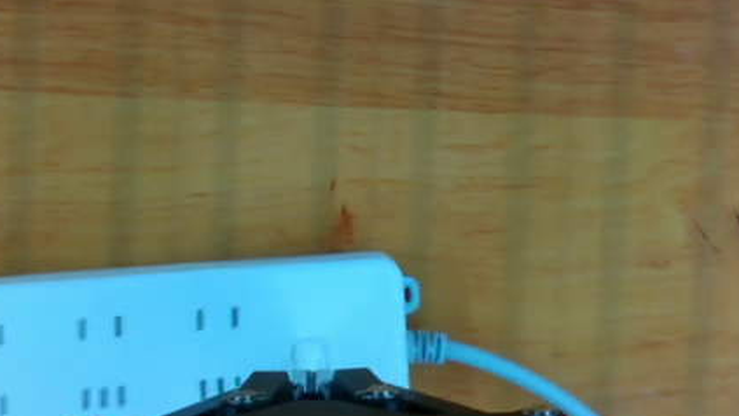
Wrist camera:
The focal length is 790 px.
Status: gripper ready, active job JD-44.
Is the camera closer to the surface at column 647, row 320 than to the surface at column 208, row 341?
nope
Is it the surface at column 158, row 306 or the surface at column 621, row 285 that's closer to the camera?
the surface at column 158, row 306
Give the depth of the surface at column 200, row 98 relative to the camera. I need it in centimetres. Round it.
31 cm
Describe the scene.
A white power strip with a cord lies on a wooden surface, partly cut off by the left and bottom edges of the photo. Part of a black gripper shows at the bottom. Faint dark bands run down the picture.
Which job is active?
The active job is JD-44.
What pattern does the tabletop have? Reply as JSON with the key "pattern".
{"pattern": "wood grain"}
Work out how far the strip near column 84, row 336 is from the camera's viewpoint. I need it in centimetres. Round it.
28 cm
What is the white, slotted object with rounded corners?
It is a power strip.
